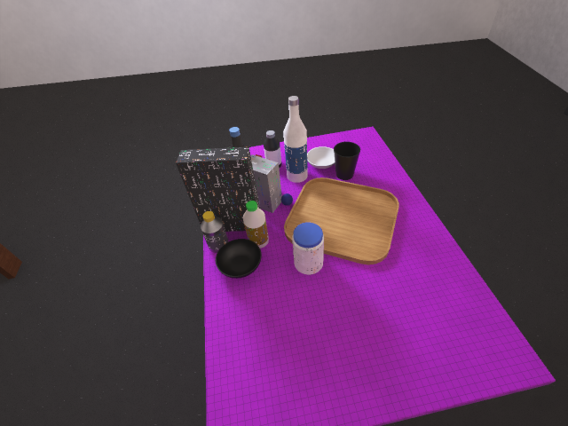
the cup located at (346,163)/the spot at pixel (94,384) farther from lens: spot at pixel (94,384)
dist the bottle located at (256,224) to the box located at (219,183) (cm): 15.0
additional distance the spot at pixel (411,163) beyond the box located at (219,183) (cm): 167.6
